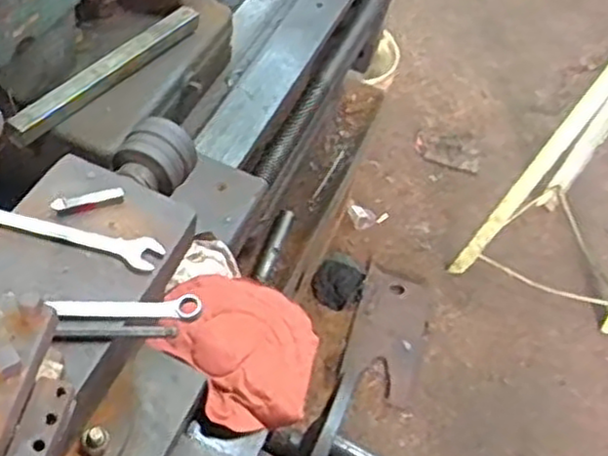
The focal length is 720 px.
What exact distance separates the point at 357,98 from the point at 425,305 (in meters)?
0.560

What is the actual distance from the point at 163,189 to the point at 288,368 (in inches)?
8.28

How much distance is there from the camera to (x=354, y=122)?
1.653 m

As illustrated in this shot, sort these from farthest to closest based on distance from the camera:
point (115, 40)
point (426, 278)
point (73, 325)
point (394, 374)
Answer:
point (426, 278), point (394, 374), point (115, 40), point (73, 325)

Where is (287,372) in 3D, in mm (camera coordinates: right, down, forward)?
(-18, 138, 693)

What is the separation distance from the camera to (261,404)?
660mm

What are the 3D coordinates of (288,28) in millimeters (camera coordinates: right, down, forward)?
(-28, -302, 1112)

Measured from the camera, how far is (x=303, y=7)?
1148 mm

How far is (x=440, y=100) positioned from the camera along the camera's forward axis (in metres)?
2.361

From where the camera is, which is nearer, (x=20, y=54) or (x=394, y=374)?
(x=20, y=54)

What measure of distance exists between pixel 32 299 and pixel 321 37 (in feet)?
2.666

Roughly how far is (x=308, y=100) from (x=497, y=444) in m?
0.976

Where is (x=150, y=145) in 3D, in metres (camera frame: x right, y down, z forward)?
(-0.140, -0.074, 0.640)

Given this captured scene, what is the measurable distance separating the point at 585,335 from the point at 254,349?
4.724 ft

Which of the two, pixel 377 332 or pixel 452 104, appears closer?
pixel 377 332

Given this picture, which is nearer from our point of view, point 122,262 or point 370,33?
point 122,262

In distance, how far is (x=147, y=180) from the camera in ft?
2.065

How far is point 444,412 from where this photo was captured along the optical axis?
1716 mm

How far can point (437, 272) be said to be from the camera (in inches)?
76.91

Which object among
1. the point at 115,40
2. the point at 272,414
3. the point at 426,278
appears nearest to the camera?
the point at 272,414

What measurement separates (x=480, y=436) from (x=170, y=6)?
1230 millimetres

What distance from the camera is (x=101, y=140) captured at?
2.656 feet

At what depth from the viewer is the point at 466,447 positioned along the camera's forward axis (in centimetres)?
168.8
